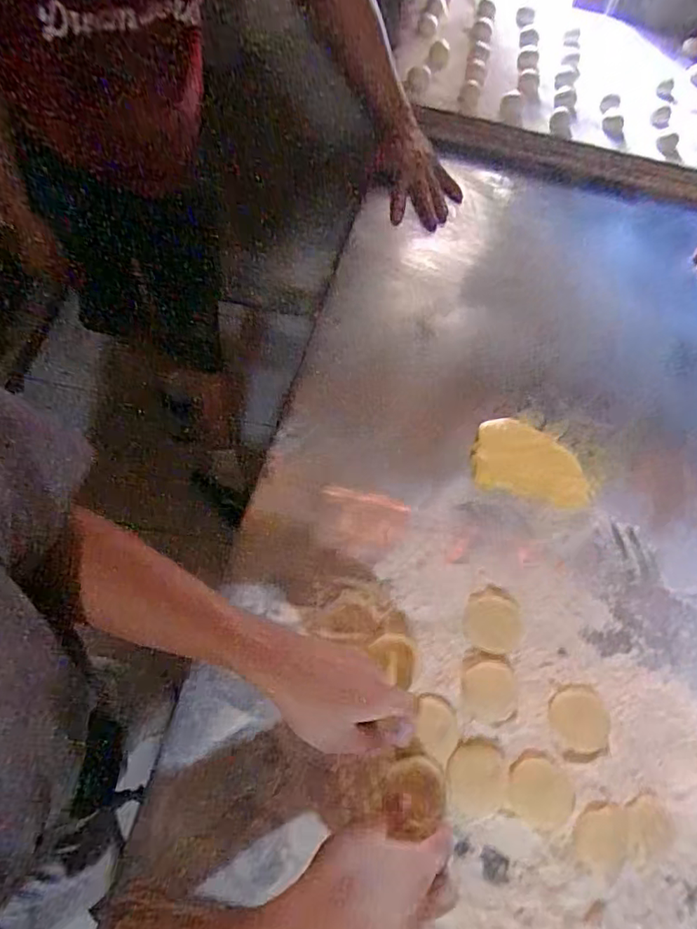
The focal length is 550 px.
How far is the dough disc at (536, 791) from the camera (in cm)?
48.5
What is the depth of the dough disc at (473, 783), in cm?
49.5
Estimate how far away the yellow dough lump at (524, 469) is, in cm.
64.8
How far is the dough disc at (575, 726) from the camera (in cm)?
52.2
